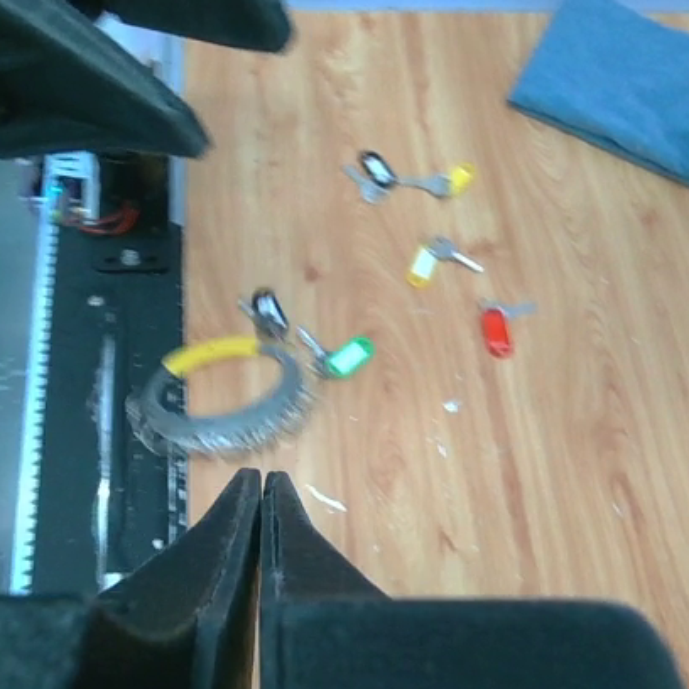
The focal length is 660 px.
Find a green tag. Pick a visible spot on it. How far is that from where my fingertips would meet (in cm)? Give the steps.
Where the fingertips would meet: pixel (261, 488), depth ≈ 14.9 cm
Green tag: pixel (341, 363), depth ≈ 56.8 cm
Ahead = object depth − fingertip depth = 56.8 − 14.9 = 41.9 cm
Right of the fingertips ≈ 5.1 cm
Down from the fingertips ≈ -5.2 cm
Distance = √(ahead² + right² + down²) = √(41.9² + 5.1² + (-5.2)²) = 42.5 cm
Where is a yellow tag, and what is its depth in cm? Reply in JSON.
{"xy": [421, 271], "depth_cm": 61.3}
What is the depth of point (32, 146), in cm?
16.6
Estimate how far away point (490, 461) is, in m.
0.550
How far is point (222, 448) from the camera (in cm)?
54.2
